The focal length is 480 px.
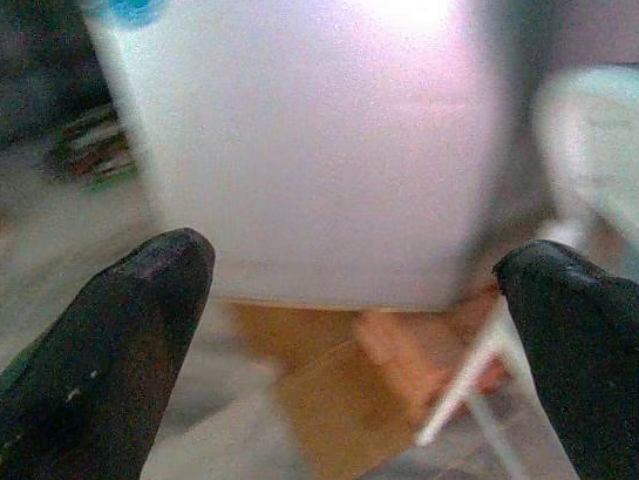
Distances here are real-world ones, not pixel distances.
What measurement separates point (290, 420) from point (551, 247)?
888 mm

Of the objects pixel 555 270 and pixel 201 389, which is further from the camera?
pixel 201 389

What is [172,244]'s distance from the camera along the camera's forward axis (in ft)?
0.289

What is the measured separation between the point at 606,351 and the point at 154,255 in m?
0.073

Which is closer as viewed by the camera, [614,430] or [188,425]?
[614,430]

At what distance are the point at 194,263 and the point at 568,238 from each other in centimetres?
48.6

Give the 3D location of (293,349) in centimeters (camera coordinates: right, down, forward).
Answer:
(-5.6, 23.1, 99.8)

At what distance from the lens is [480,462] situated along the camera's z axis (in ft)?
2.779

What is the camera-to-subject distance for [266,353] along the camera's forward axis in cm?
99.6

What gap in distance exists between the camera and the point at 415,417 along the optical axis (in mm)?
891

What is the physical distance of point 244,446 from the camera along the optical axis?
2.893 ft

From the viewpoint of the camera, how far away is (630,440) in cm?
6.5

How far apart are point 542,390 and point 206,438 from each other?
0.917 m

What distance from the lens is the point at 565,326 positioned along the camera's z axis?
0.078m

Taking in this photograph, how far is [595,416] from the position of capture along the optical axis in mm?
72

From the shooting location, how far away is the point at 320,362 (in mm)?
973

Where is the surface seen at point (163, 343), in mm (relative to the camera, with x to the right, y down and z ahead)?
(-26, 17, 76)

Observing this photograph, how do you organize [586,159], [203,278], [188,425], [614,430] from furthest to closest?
1. [188,425]
2. [586,159]
3. [203,278]
4. [614,430]

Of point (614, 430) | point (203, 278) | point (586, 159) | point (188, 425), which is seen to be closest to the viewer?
point (614, 430)

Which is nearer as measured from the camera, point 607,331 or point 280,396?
point 607,331

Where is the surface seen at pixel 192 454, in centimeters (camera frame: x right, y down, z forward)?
(-23.8, 40.1, 87.9)

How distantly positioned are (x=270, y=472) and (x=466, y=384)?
38.9 centimetres

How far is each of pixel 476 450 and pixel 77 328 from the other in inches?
36.79
